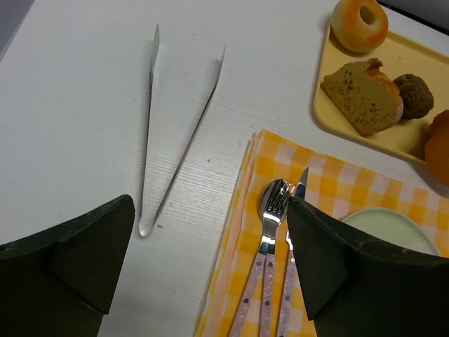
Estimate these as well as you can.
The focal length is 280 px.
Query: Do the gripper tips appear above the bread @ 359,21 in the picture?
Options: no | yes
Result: no
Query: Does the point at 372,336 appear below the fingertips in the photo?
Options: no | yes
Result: yes
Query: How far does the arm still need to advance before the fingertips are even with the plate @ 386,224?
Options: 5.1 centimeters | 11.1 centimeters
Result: 11.1 centimeters
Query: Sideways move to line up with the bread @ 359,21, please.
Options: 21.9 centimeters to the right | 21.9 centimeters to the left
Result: 21.9 centimeters to the right
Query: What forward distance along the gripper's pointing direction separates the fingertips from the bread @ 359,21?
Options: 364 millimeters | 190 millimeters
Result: 364 millimeters
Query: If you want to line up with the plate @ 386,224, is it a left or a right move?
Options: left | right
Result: right
